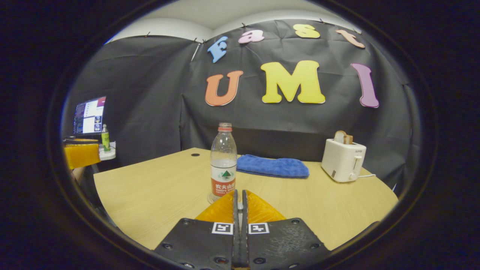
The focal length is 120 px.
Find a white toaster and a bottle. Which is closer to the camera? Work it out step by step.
White toaster: pixel (344, 156), depth ≈ 31.6 cm
Bottle: pixel (222, 154), depth ≈ 24.7 cm
Comparison: 24.7 < 31.6
Answer: bottle
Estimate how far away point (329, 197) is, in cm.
26.0
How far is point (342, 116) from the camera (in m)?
0.450
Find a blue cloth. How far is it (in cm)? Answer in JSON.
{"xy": [287, 168], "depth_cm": 47.7}
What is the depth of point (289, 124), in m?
0.609
